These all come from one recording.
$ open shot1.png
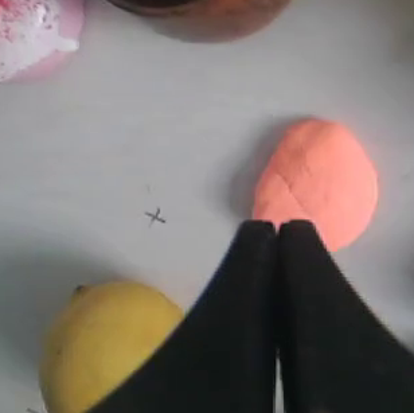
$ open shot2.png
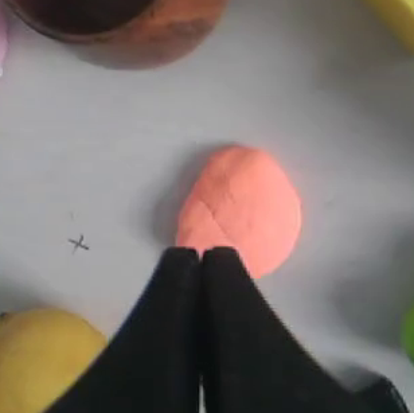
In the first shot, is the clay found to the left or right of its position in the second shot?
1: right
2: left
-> 1
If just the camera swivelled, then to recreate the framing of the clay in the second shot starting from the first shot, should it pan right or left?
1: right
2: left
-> 1
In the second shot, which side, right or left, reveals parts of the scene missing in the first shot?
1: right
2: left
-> 1
